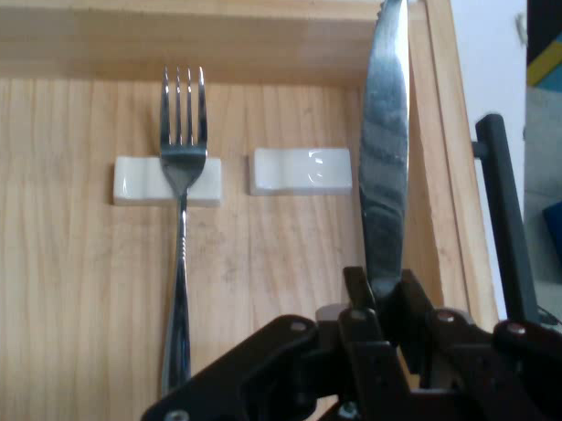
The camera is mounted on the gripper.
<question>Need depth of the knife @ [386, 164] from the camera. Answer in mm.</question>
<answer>163 millimeters</answer>
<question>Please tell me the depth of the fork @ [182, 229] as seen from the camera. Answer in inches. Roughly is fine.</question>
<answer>15 inches</answer>
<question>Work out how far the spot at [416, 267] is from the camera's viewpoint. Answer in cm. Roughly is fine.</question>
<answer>36 centimeters</answer>
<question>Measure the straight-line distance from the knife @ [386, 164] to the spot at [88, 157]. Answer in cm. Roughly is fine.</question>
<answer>31 centimeters</answer>
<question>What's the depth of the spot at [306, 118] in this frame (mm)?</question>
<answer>452 millimeters</answer>
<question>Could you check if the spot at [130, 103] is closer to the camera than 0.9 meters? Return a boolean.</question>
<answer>True</answer>
